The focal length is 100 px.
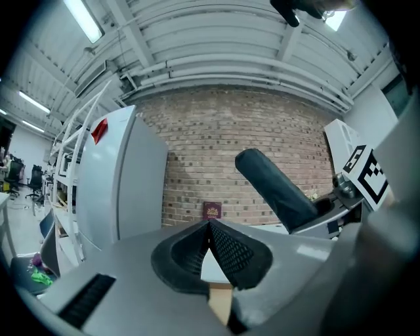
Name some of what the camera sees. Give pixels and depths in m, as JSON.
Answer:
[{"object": "umbrella", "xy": [275, 189], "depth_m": 0.149}]

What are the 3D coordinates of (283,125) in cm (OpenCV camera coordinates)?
(92.0, -53.3, 100.6)

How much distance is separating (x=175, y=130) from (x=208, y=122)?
412 millimetres

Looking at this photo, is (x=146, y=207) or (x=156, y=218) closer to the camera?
(x=146, y=207)

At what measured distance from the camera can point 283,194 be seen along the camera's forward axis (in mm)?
140

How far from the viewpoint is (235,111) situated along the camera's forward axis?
1.087m

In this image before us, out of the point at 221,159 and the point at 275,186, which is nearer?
the point at 275,186

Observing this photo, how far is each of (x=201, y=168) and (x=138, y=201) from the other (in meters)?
0.614

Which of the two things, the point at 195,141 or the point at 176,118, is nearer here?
the point at 195,141

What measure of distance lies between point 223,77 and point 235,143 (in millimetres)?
962

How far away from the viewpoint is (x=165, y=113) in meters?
1.174

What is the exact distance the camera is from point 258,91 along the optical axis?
113.9cm

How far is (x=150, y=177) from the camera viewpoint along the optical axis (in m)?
0.696

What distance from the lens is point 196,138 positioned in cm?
105.1

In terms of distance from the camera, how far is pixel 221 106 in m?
1.118

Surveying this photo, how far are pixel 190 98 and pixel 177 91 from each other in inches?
12.15

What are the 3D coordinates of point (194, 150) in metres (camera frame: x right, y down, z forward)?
(-0.158, -0.196, 1.024)

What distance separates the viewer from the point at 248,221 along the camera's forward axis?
0.840m
